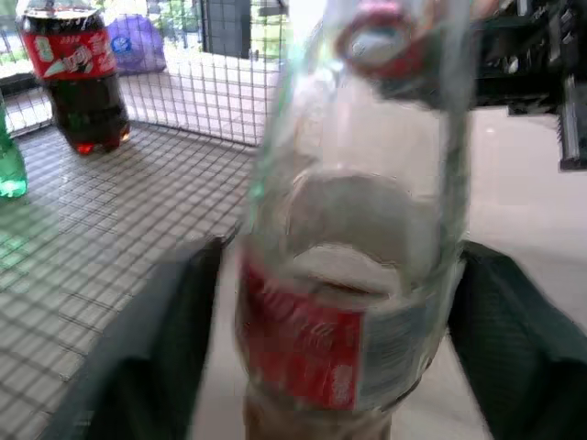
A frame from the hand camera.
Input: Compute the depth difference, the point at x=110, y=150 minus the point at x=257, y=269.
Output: 24.3 centimeters
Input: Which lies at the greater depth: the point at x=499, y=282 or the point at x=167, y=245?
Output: the point at x=167, y=245
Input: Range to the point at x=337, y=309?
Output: 6.9 centimeters
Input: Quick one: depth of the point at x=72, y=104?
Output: 29.2 centimeters
